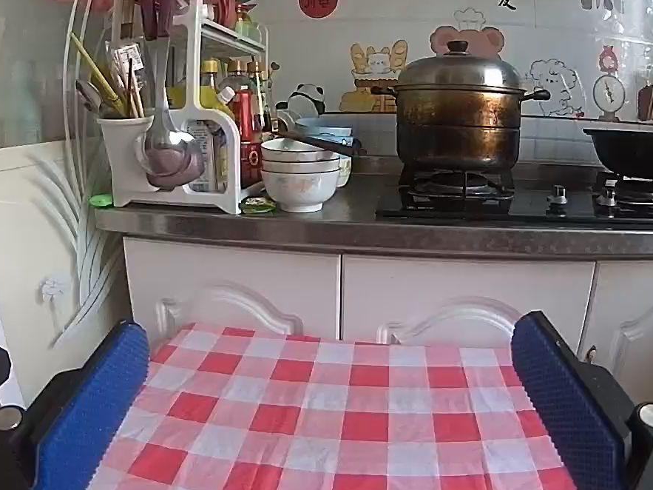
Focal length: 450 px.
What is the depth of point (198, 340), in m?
0.69
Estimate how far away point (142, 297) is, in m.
0.77
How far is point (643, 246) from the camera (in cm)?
57.9
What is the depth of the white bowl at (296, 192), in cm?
71.1
